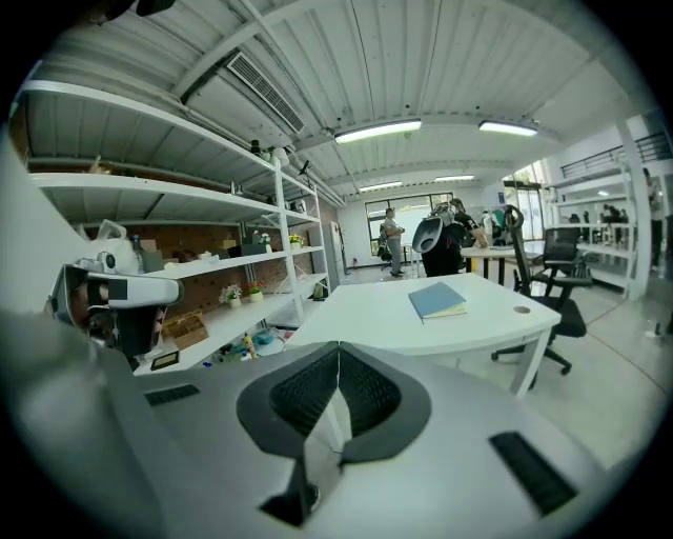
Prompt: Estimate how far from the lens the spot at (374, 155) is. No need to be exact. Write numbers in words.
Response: Three hundred four centimetres.

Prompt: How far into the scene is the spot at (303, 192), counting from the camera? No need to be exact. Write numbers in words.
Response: Two hundred ten centimetres.

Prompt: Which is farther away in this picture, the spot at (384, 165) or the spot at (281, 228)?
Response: The spot at (384, 165).

